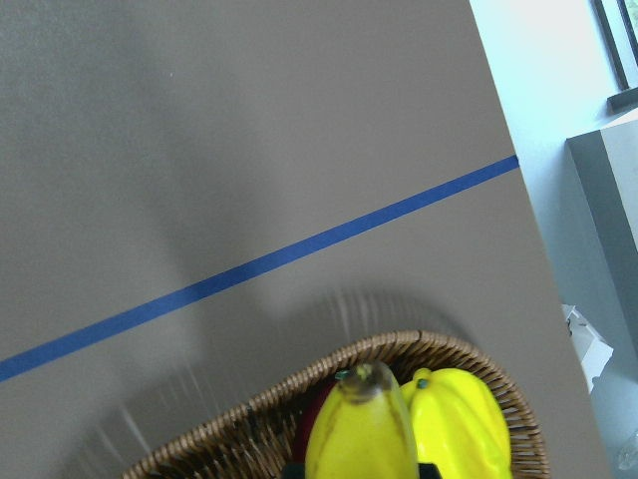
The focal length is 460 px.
> Distance from the surface at (430, 349) to the surface at (285, 234)? Use centimeters.
11.2 cm
> Please determine how far apart the surface at (432, 413) and the surface at (468, 298) are. Use centimeters.
11.0 cm
> distance camera the surface at (468, 298)
Use centimeters.
33.2 cm
> Quick check: how far is the surface at (294, 248) from the surface at (251, 131)? Use centimeters.
7.7 cm
> Let me know the depth of the surface at (294, 248). Use centimeters.
28.9 cm
> So how far away from us is the surface at (432, 413) in this picture? Use centimeters.
24.6 cm
> Which of the two, the surface at (285, 234) or the surface at (483, 267), is further from the camera?
the surface at (483, 267)
> Need depth of the surface at (430, 349) from the camera. Use centimeters.
27.4 cm
